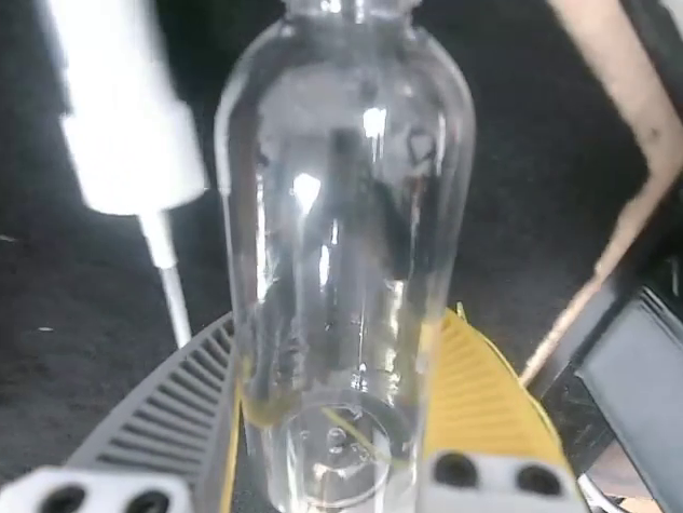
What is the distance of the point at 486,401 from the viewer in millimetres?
124

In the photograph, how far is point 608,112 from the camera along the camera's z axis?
0.12 meters

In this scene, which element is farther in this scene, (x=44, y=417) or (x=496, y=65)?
(x=44, y=417)

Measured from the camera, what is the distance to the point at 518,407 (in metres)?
0.12

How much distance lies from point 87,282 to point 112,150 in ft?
0.19

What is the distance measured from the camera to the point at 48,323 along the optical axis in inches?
5.79

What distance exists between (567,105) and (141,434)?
12.5 centimetres

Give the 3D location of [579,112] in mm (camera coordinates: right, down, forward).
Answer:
(57, -34, 119)

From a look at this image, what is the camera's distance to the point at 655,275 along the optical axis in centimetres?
14.0

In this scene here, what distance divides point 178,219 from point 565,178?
10.2 cm

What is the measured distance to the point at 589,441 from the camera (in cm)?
18.1

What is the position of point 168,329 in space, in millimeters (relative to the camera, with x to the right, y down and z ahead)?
(-52, 22, 148)

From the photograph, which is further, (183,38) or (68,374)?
(68,374)

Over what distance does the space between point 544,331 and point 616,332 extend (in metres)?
0.02

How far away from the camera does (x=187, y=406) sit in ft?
0.40

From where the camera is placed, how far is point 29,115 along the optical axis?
11.7 centimetres
